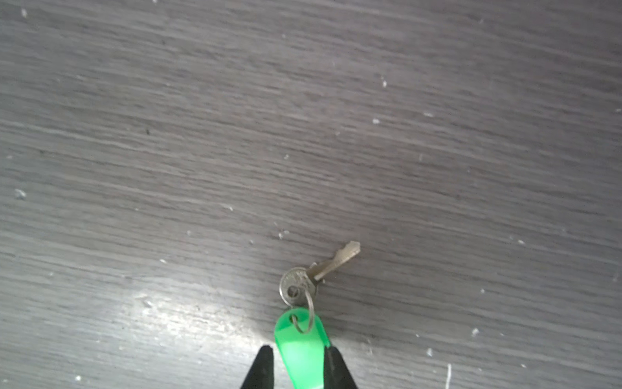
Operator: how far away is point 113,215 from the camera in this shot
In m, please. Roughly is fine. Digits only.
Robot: 0.11
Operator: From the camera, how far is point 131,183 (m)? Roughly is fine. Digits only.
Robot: 0.11
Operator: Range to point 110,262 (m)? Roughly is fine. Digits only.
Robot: 0.11
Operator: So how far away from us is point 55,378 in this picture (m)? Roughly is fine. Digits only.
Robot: 0.12
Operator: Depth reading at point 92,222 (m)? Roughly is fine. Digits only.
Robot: 0.11
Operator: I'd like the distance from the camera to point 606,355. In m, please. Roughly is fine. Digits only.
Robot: 0.12
